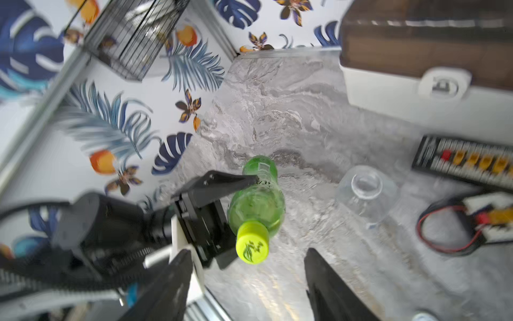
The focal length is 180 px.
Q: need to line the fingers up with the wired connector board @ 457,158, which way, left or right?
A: Right for the wired connector board @ 457,158.
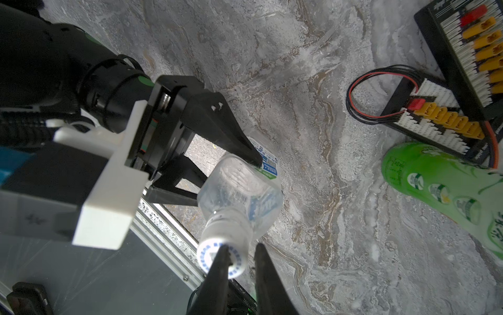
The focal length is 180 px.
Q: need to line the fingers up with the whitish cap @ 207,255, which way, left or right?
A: Left for the whitish cap @ 207,255.
